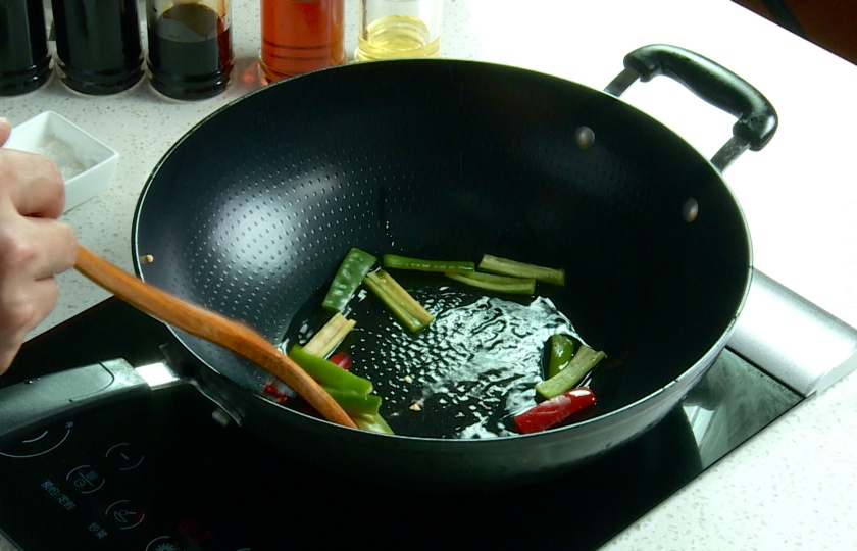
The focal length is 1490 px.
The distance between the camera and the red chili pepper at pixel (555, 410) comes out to 31.1 inches.
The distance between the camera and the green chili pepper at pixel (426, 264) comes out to 35.1 inches.
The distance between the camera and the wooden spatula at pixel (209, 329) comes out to 27.1 inches.
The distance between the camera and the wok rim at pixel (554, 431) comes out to 25.8 inches.
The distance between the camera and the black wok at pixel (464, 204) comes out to 36.5 inches.
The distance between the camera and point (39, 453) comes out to 28.3 inches.
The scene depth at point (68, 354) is 30.7 inches.
